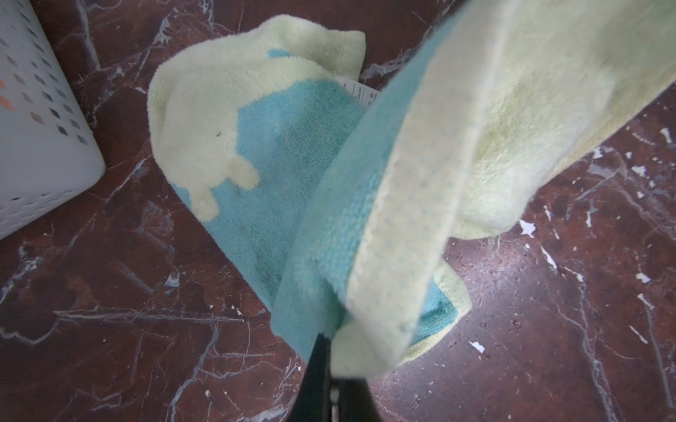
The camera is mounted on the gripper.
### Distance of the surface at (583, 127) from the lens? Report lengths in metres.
That's 0.10 metres.

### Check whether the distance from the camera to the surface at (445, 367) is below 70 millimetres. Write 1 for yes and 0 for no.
0

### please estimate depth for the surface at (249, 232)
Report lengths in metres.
I'd say 0.14 metres.

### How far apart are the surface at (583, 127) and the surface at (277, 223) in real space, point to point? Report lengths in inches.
Just about 6 inches.

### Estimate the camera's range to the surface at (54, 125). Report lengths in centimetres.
Maybe 14 centimetres.

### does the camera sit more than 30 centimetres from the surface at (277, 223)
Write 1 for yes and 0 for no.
0

